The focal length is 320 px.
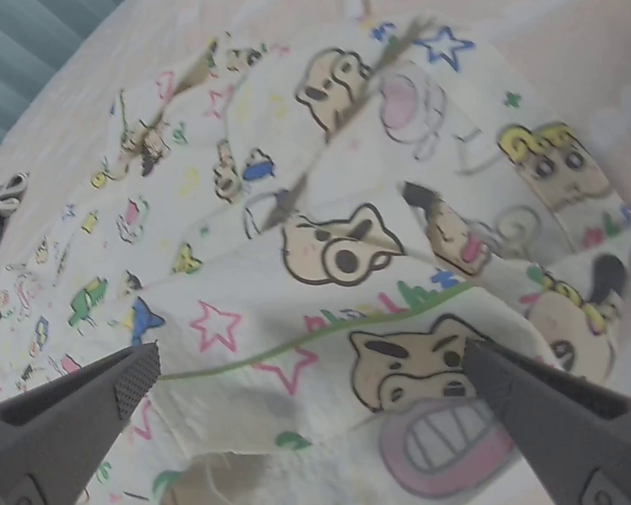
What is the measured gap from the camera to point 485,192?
0.397 ft

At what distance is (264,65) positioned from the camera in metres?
0.158

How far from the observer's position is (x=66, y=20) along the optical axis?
877 mm

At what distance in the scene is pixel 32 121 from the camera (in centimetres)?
69.2

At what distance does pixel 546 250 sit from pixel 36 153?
0.809 m

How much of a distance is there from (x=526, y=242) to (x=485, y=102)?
0.211 ft

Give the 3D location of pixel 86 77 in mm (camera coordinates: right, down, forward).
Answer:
(-494, -353, 529)

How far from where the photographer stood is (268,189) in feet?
0.529

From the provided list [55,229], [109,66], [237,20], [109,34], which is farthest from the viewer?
[109,34]

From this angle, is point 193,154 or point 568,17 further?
point 193,154

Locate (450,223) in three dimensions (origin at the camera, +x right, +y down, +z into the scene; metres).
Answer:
(0.051, -0.010, 0.119)

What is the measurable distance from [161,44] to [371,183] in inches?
13.25

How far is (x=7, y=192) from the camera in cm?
44.6

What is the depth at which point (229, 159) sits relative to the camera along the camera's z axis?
19.0 centimetres

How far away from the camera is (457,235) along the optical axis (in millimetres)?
117

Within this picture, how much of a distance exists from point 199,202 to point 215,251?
4.3 cm

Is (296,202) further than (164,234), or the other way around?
(164,234)

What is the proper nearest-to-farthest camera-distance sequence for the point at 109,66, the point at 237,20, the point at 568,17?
the point at 568,17
the point at 237,20
the point at 109,66

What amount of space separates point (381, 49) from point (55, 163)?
21.10 inches

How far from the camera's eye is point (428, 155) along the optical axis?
0.135 m

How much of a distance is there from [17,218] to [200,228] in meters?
0.531

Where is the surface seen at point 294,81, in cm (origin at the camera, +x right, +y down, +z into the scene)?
(-1.0, -8.5, 14.8)

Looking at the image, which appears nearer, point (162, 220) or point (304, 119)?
point (304, 119)
